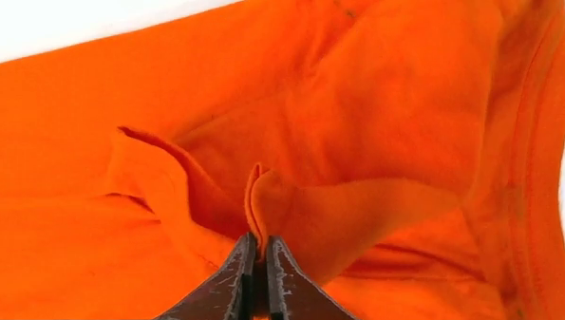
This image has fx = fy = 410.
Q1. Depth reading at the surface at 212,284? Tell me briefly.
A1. Somewhere near 9.4 cm.

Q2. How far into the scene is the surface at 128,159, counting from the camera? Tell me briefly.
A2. Its depth is about 25.9 cm.

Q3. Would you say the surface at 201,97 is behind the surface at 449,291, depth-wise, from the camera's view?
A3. Yes.

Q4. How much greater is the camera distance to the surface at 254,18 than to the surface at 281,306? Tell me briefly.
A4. Approximately 15.2 cm.

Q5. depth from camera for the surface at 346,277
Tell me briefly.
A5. The surface at 346,277 sits about 21.7 cm away.

